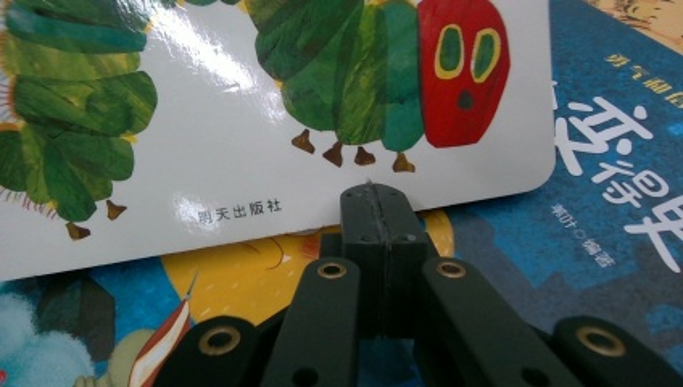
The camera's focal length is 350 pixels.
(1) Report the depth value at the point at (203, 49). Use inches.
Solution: 3.4
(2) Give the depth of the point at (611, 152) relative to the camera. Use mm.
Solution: 119
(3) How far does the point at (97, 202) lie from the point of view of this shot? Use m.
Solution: 0.090
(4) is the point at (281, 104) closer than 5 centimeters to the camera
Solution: No.
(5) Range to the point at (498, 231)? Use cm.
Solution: 10.8
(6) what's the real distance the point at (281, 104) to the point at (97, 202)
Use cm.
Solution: 5.4
